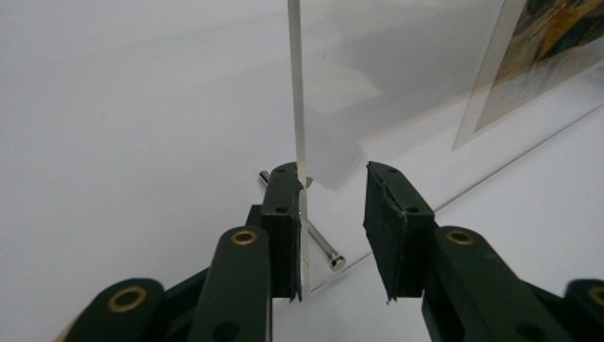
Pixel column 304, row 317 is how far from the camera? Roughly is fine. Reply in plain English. The camera is separated from pixel column 304, row 317 by 135 mm.
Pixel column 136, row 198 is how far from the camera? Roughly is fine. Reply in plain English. The camera is separated from pixel column 136, row 198 by 164 mm.
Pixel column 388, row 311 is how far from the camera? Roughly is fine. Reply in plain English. The camera is separated from pixel column 388, row 311 by 139 mm.
